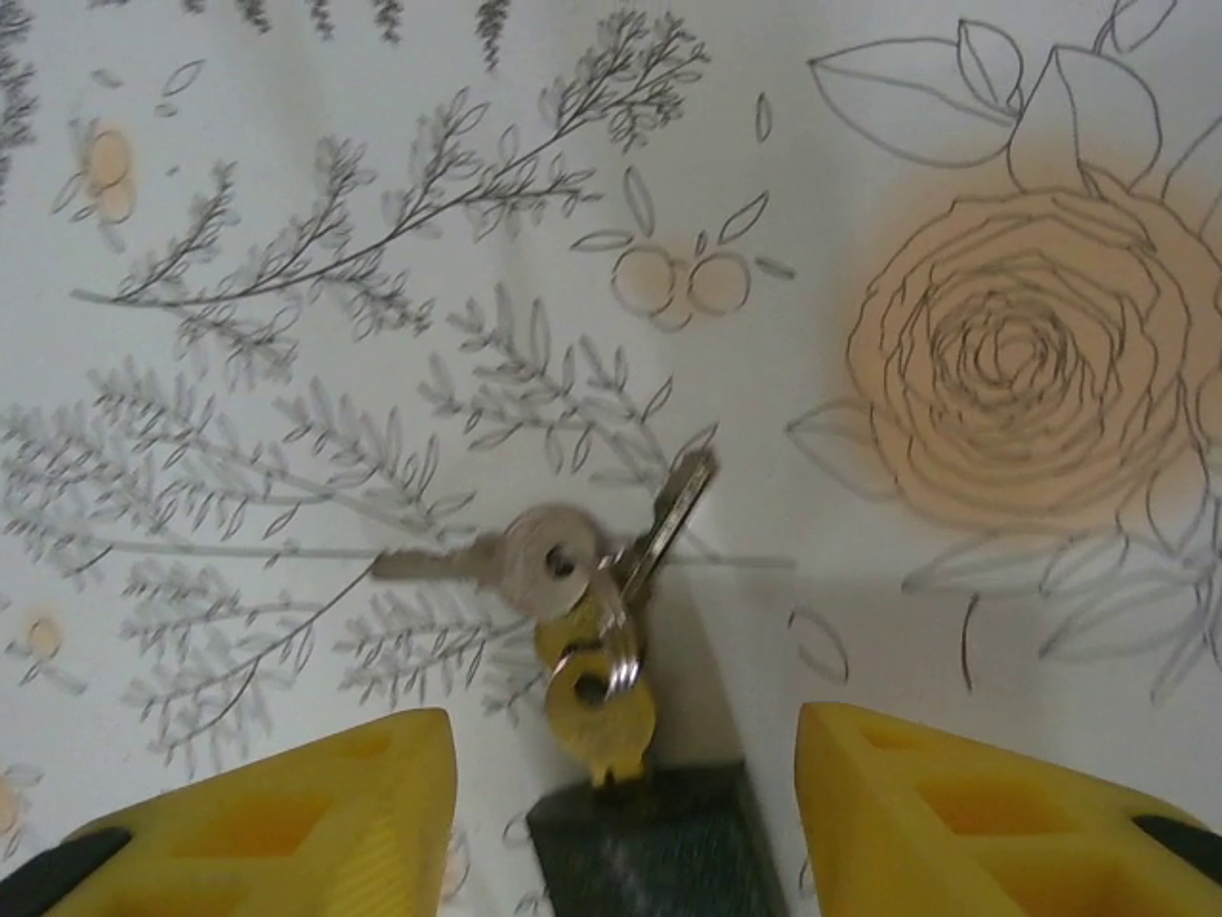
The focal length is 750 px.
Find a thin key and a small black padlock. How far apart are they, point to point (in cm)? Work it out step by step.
Thin key: at (694, 472), depth ≈ 10.3 cm
Small black padlock: at (673, 841), depth ≈ 9.7 cm
Offset across the image ≈ 4.8 cm
Depth offset = 10.3 - 9.7 = 0.6 cm
Distance = √(offset across the image² + depth offset²) = √(4.8² + 0.6²) = 4.8 cm
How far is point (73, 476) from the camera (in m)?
0.143
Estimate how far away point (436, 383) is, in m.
0.115
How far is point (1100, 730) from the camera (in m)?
0.089
